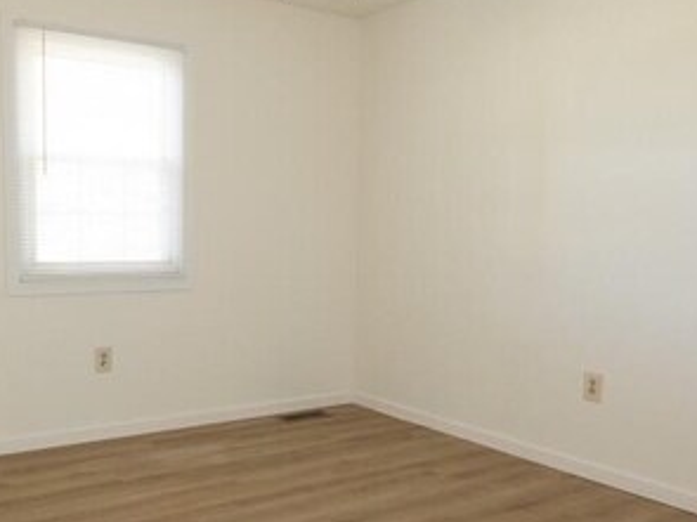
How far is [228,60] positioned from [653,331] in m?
2.61

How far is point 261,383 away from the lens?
14.1 ft

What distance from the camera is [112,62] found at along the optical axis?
3627 mm

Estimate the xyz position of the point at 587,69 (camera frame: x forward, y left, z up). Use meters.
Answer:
(3.48, -1.07, 0.88)

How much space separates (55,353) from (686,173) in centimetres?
301

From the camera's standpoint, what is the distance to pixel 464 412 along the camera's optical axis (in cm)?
402

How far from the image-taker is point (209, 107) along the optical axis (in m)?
3.99

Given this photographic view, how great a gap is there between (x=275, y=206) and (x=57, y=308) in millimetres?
1454

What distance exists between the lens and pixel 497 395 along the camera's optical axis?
3.85 m

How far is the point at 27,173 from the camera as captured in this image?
3.37m

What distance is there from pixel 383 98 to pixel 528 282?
5.05 ft

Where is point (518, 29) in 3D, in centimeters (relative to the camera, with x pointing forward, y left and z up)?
(375, -83, 116)

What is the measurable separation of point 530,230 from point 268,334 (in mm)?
1641

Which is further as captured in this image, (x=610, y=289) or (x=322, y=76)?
(x=322, y=76)

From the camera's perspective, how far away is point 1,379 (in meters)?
3.30

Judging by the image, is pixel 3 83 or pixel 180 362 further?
pixel 180 362

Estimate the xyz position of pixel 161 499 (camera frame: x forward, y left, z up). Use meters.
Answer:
(2.86, 0.79, -1.00)

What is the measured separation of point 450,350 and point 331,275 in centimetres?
95

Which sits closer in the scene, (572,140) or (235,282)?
(572,140)

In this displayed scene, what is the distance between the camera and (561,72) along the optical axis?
141 inches

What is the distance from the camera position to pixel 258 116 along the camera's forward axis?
4217 mm
